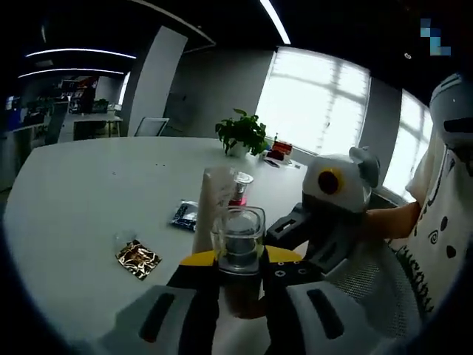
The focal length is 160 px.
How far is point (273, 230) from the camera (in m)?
0.15
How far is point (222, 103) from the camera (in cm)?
264.7
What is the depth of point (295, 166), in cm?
151.6
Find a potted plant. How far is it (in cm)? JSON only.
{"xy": [242, 136], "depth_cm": 99.7}
